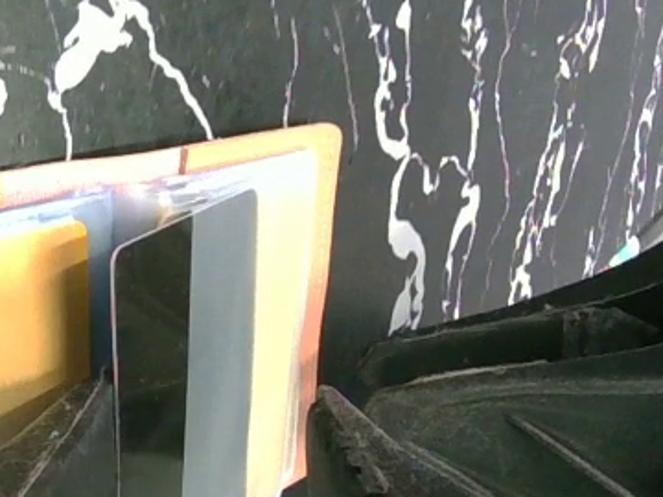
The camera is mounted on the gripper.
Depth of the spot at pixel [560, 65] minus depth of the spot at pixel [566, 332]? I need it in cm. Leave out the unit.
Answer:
11.9
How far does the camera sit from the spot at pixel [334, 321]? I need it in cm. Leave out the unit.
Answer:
24.0
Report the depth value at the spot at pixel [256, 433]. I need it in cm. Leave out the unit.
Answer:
20.0
